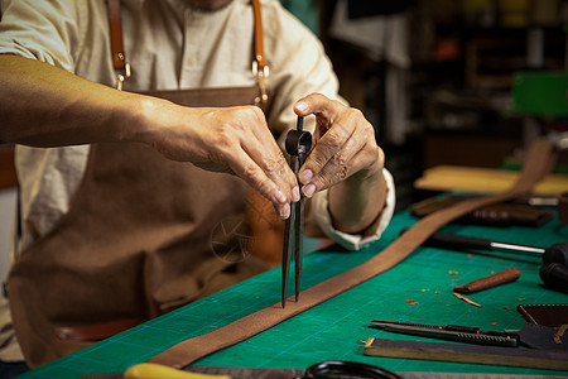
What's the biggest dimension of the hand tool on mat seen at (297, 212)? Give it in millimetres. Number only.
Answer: 202
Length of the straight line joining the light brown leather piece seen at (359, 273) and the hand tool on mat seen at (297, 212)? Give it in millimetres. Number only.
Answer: 136
